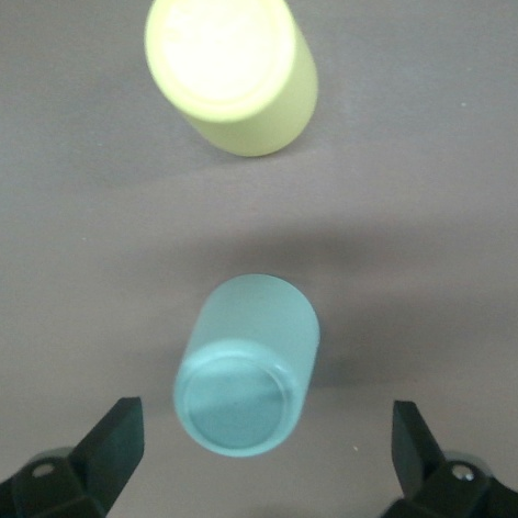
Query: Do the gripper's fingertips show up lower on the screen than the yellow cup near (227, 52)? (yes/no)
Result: yes
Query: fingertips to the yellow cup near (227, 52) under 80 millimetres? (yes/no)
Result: no
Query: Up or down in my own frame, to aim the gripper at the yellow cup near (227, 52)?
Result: up
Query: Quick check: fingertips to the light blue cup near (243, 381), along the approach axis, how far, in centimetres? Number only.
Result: 1.7
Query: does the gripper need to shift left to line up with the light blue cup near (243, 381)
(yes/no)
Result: yes
